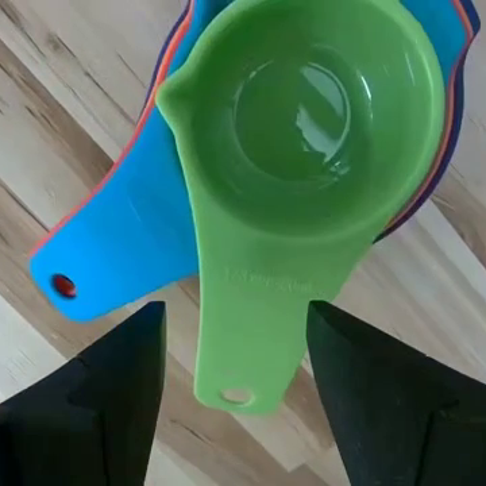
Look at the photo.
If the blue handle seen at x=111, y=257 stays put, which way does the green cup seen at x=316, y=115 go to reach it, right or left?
Left.
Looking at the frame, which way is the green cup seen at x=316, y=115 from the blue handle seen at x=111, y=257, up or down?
Up.
